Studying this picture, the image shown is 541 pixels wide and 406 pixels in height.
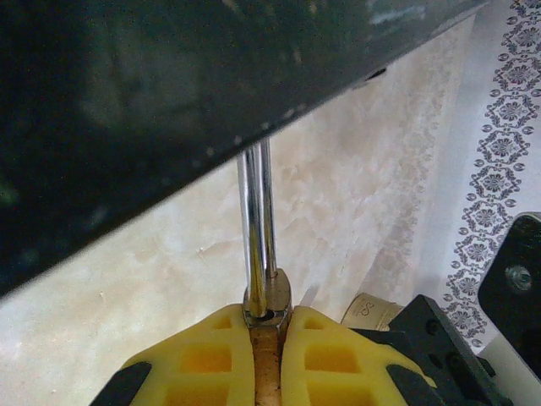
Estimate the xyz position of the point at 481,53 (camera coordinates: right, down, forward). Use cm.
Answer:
(37.7, -26.5, 57.2)

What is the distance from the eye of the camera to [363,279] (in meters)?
0.33

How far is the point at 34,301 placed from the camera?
0.314 ft

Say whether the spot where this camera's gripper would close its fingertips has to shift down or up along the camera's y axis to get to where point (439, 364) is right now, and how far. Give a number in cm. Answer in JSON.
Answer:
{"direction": "down", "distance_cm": 2.8}

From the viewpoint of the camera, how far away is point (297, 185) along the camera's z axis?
0.20 meters

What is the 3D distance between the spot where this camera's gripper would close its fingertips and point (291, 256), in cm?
11.5

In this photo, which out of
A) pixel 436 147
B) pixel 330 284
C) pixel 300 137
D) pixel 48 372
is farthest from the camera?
pixel 436 147

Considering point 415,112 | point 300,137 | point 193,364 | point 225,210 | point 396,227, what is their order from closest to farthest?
point 193,364, point 225,210, point 300,137, point 415,112, point 396,227

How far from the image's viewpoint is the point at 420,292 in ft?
1.99

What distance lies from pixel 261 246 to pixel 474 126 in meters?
0.64

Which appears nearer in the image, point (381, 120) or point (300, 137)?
point (300, 137)

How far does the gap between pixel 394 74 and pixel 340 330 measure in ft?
0.89

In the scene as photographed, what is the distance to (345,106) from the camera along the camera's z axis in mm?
226

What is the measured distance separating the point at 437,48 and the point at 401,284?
0.31 meters

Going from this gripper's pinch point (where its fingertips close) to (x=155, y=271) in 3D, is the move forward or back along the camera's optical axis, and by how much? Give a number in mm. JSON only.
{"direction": "forward", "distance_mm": 34}

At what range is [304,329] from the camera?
3.05 inches

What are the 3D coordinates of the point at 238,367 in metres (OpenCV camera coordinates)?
(-0.005, 0.030, 0.062)

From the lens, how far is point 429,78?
1.247 feet

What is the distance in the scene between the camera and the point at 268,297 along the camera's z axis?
0.262 feet

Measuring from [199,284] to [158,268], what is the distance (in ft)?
0.08

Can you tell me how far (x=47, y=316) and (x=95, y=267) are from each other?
0.74 inches

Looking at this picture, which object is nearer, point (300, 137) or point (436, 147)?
point (300, 137)

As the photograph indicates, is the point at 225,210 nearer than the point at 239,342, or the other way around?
the point at 239,342

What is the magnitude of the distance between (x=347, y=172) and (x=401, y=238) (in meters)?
0.21

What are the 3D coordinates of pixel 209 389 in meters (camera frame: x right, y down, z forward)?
(-0.010, 0.033, 0.059)

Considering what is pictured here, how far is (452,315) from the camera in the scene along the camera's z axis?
22.58 inches

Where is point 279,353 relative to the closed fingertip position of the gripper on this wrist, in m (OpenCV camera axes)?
(0.002, -0.002, -0.021)
